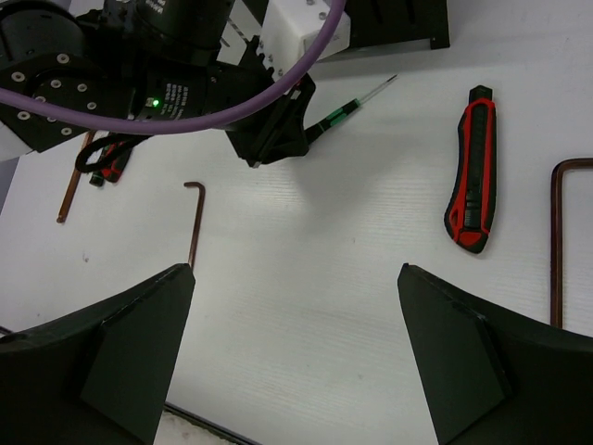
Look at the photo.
Question: To move the view from the green screwdriver near x=313, y=132 over to the hex key near x=581, y=162, should the frame pan right or left?
Answer: right

Question: Which side of the hex key near x=581, y=162 do I nudge, left or right, so it ends up farther from the middle of the image?
Answer: left

